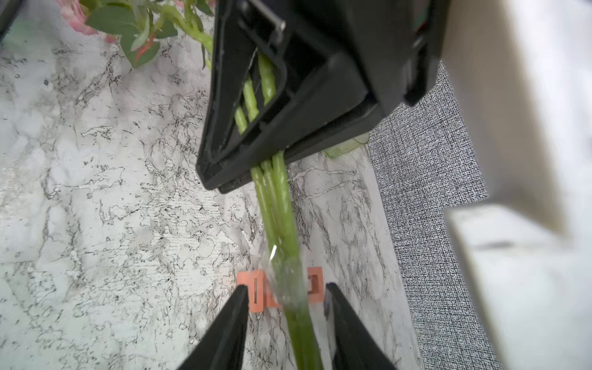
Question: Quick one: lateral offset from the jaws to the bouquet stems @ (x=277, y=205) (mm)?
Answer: left: 5

